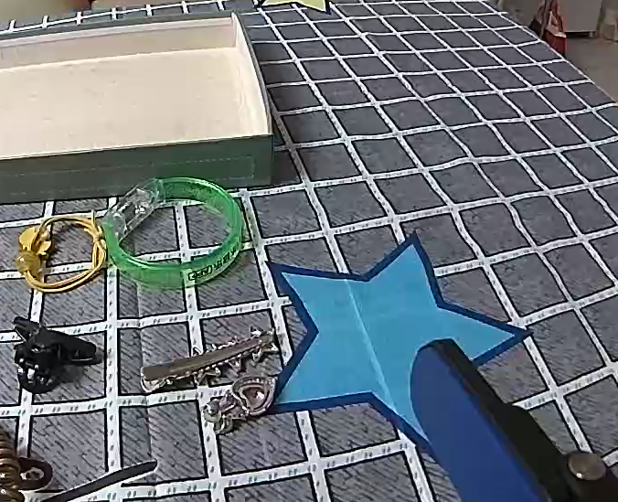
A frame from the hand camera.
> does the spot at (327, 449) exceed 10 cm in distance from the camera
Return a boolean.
true
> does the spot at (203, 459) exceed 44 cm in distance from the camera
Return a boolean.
false
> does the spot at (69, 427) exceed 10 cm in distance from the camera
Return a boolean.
true
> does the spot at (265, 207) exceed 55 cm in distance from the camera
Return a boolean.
false
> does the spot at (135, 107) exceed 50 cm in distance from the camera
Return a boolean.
false
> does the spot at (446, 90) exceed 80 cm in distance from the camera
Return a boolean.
false
